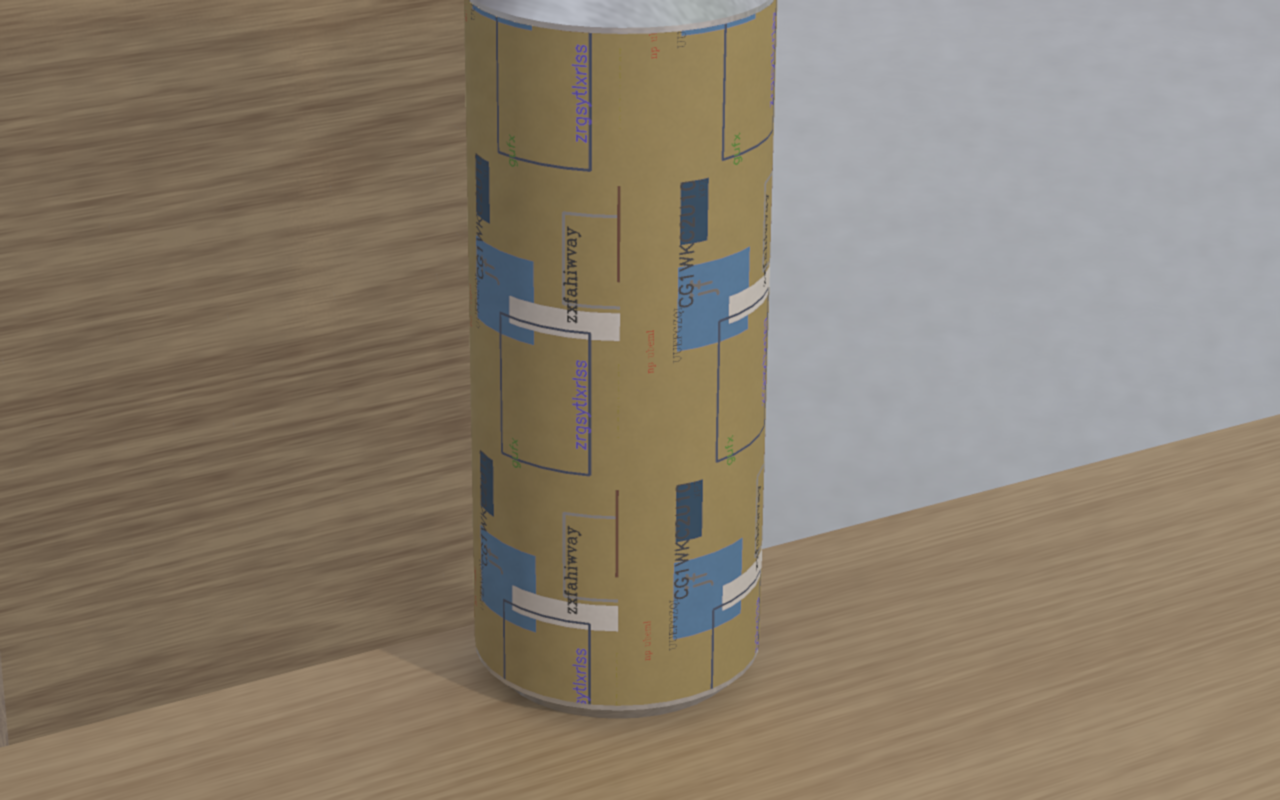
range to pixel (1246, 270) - 107.4 in
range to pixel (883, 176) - 116.5 in
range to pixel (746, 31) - 18.9 in
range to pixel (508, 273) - 19.4 in
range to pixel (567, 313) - 19.3 in
